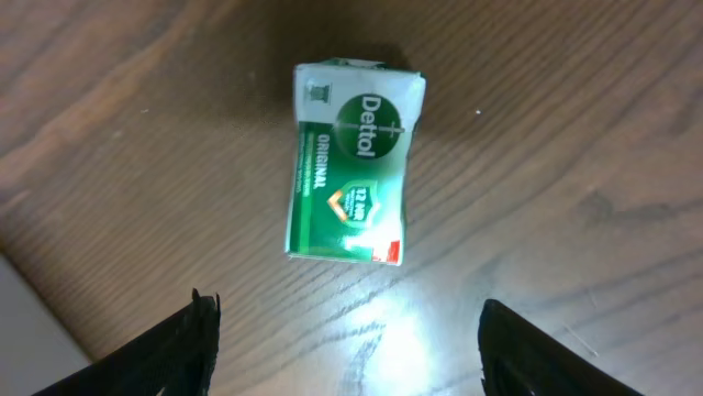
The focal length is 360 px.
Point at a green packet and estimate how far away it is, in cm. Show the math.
Location: (359, 97)
Endpoints: (297, 155), (406, 164)
Apparent size = sqrt((406 - 297)^2 + (164 - 155)^2) = 109 px
Physical size ≈ 4.7 cm
Distance = focal length * physical size / apparent size = 360 * 4.7 / 109 = 15.5 cm
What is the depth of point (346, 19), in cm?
17.2
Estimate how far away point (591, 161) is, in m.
0.17
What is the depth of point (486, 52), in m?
0.17
